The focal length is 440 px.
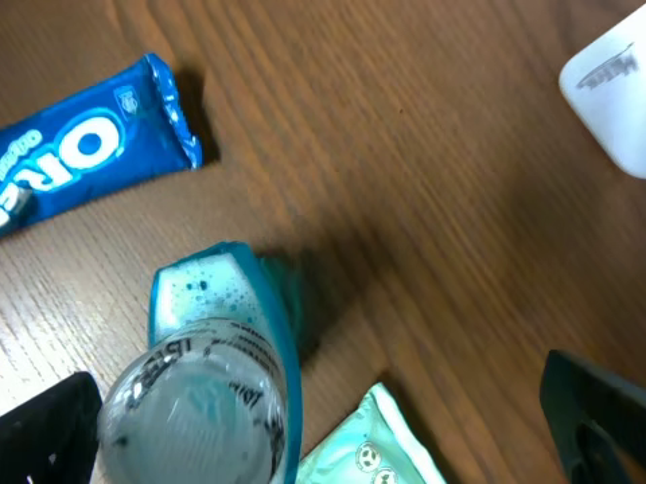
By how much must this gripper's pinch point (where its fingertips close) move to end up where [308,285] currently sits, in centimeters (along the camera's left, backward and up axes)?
(0.5, -15.3, 1.0)

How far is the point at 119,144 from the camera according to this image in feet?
0.700

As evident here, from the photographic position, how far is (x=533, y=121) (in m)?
0.271

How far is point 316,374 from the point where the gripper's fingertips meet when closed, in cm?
15.5

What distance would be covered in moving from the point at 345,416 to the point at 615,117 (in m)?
0.228

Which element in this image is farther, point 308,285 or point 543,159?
point 543,159

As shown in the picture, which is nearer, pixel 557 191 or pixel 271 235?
pixel 271 235

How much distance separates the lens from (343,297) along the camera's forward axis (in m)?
0.250

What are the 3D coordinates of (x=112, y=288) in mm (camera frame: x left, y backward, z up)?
(115, -235, -25)

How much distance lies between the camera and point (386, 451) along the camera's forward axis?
22.5 centimetres

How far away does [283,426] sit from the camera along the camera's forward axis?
3.01 inches

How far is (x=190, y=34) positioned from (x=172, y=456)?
24.5 cm

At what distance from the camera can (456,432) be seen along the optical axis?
251 mm

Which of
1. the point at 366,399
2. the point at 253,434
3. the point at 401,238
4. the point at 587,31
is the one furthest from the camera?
the point at 587,31

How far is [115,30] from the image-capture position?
0.246 m

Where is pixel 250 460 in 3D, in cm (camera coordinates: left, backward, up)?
(1.2, -7.3, -3.7)

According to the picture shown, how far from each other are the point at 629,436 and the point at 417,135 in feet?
0.714

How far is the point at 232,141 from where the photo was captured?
24.9 centimetres

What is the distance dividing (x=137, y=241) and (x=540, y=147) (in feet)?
0.803

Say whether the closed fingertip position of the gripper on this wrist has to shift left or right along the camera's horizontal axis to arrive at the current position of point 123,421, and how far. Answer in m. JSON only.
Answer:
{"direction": "left", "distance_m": 0.030}

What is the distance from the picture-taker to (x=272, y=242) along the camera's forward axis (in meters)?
0.247

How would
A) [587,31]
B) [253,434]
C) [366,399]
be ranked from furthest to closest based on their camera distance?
[587,31] → [366,399] → [253,434]

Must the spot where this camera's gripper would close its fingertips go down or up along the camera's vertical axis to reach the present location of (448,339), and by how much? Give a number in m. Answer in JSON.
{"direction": "down", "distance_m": 0.022}

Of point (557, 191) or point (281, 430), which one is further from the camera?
point (557, 191)

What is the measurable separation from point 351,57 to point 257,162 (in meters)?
0.086

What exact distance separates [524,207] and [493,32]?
0.111m

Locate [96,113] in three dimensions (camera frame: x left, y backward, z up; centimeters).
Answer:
(11.2, -21.1, 6.4)
